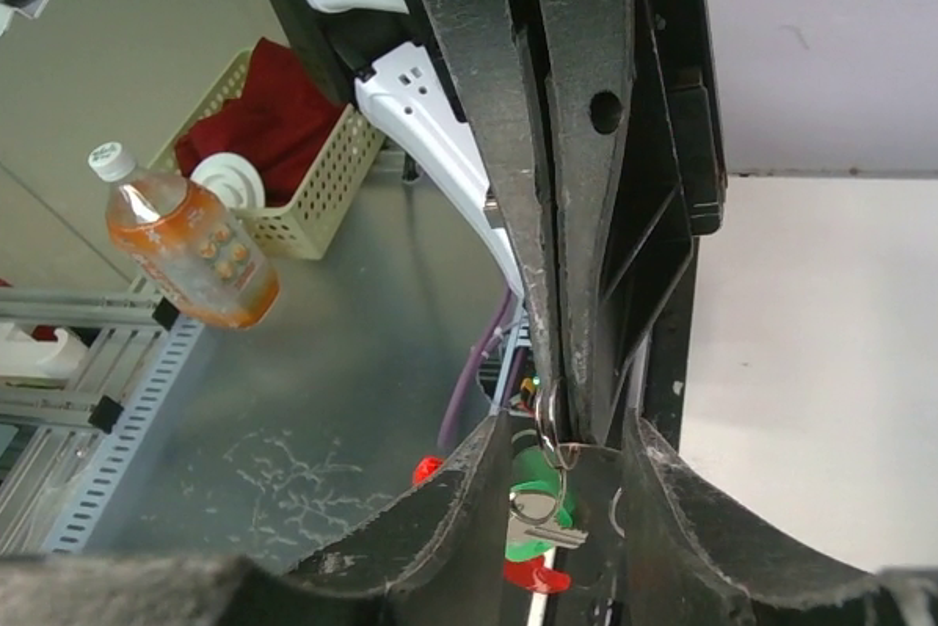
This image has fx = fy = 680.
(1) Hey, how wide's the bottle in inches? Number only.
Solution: 3
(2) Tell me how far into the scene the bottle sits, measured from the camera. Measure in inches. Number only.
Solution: 23
